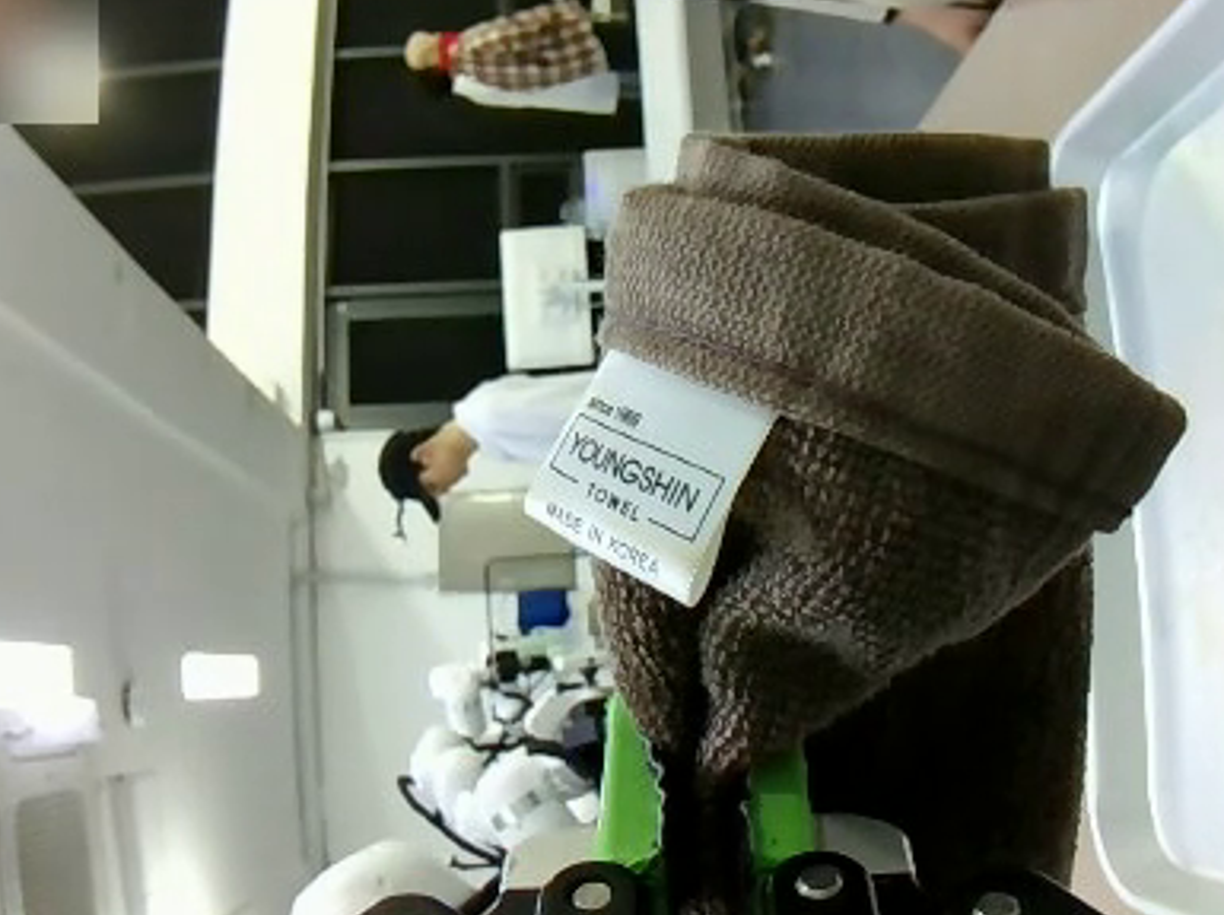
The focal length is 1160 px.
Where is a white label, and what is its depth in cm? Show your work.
Position in the image: (637, 484)
Opposite edges: (608, 561), (682, 379)
Size in pixels = √((682 − 608)² + (561 − 379)²) = 196 px
True size ≈ 2.0 cm
Depth = focal length × true size / size in pixels = 1160 × 2.0 / 196 = 11.8 cm
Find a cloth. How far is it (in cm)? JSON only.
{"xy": [875, 284], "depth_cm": 10.7}
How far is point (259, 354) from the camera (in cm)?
511.3
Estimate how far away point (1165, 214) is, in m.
0.471
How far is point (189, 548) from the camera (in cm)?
423.6
